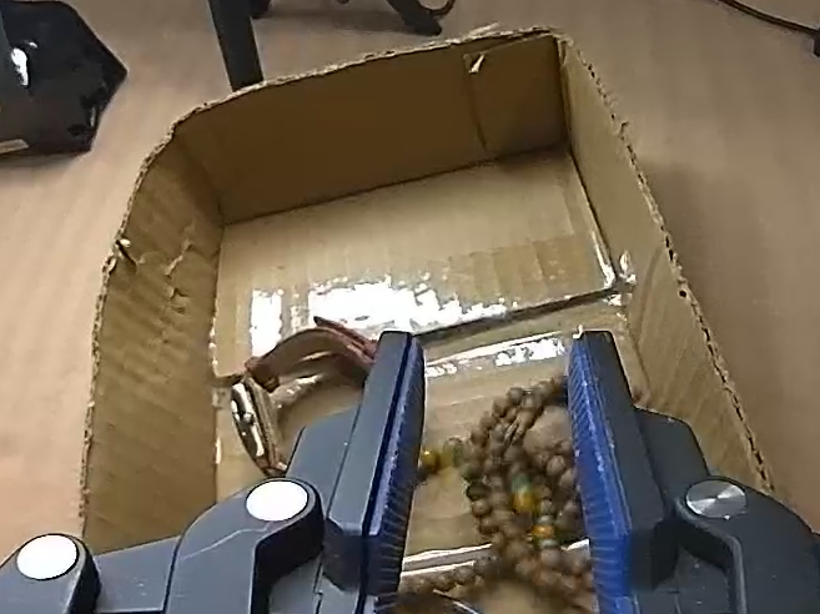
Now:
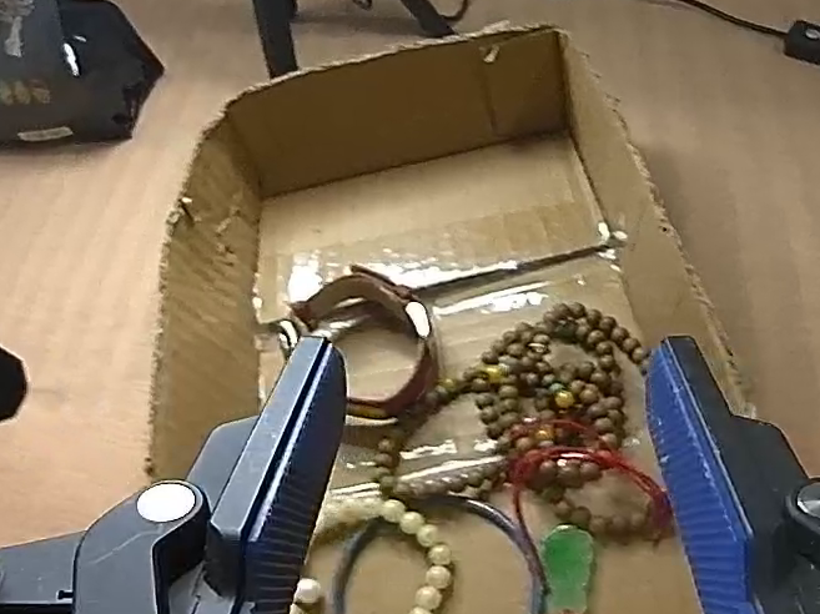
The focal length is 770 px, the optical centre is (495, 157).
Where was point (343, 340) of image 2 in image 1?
[308, 398]
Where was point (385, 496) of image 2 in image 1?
hidden
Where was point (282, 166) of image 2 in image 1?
[243, 191]
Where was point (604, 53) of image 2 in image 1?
[612, 54]
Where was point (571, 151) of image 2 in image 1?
[571, 173]
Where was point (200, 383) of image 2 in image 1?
[142, 459]
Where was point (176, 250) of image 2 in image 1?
[114, 302]
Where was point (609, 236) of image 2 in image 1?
[614, 278]
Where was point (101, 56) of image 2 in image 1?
[55, 63]
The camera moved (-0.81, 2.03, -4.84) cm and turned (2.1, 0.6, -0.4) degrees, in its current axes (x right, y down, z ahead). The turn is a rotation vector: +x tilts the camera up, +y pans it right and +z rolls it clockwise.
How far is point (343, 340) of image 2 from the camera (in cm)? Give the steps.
Match in image 1: (308, 398)
Lens distortion: too large to triangulate
Depth ≈ 30.1 cm
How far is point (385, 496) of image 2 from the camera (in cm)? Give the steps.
Match in image 1: hidden, so can't triangulate
Depth ≈ 24.5 cm
